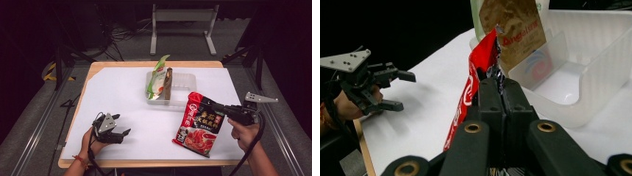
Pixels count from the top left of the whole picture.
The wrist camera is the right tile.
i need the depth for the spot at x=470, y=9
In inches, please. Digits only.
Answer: 57.7
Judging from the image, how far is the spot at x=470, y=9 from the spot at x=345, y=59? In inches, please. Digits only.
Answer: 47.7
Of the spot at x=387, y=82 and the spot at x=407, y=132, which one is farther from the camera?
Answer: spot at x=387, y=82
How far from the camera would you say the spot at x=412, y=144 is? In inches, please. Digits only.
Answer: 14.4
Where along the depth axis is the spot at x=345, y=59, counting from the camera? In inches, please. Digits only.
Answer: 15.3
